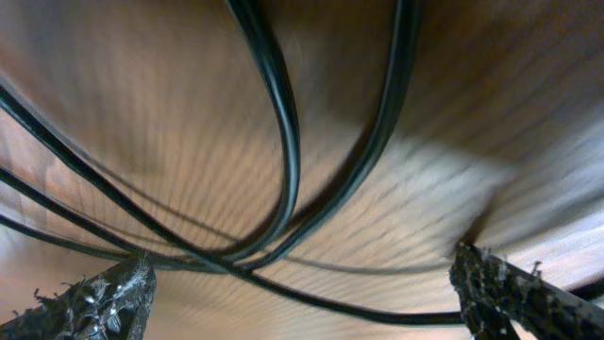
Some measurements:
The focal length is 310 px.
Looking at this photo, what's the depth of pixel (273, 254)?
Answer: 12.7 cm.
How much further away from here is pixel (161, 306) than pixel (110, 130)?
Answer: 15.1 cm.
Which object has the greater depth, pixel (434, 196) or pixel (434, 295)?
Answer: Pixel (434, 295).
Of pixel (522, 159) and pixel (357, 317), which one is farther from the camera?
Answer: Pixel (357, 317).
how far pixel (273, 254) from pixel (434, 196)
Answer: 7.2 cm.
Length of the straight line joining pixel (434, 295) and pixel (522, 159)?
Answer: 7.2 cm.
